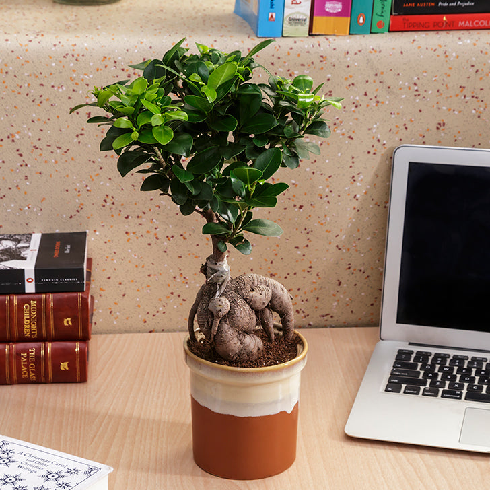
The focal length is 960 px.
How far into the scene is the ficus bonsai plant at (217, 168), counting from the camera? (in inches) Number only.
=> 34.1
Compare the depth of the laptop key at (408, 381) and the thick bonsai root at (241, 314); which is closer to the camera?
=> thick bonsai root
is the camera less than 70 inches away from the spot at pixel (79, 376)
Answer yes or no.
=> Yes
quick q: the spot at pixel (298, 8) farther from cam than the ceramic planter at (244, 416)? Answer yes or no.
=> Yes
